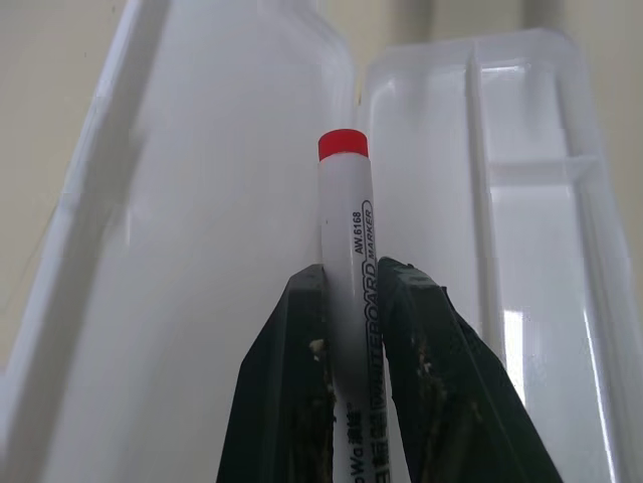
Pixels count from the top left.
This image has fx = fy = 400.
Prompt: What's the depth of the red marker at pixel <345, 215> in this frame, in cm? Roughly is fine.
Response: Approx. 10 cm

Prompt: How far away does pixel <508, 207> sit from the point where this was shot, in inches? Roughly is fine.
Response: Approx. 6 in

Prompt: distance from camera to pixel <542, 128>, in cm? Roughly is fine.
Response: Approx. 16 cm

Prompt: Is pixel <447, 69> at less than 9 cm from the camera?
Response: Nope

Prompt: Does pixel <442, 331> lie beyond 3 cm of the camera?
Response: Yep

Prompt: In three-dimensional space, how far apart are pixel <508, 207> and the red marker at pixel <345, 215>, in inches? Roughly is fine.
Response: Approx. 4 in

